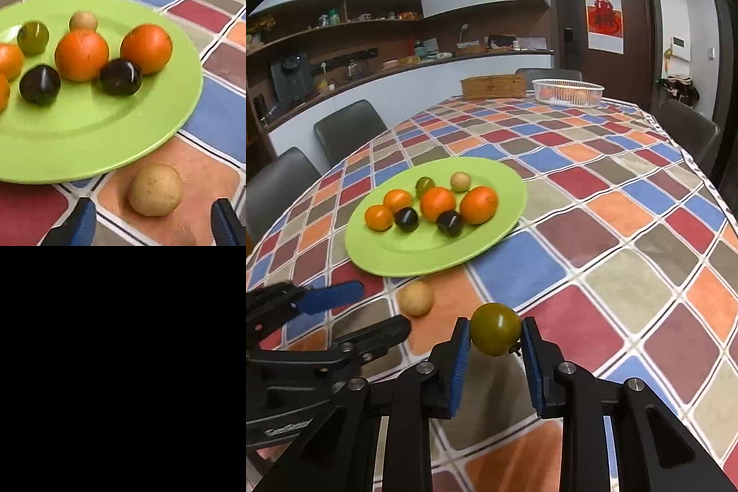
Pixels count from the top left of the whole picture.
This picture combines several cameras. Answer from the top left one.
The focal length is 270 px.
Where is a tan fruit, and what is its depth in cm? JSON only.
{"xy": [156, 189], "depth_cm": 12.9}
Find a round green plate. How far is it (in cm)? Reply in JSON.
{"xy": [69, 144], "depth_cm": 14.6}
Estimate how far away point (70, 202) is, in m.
0.140
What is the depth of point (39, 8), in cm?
23.5
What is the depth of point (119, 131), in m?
0.157
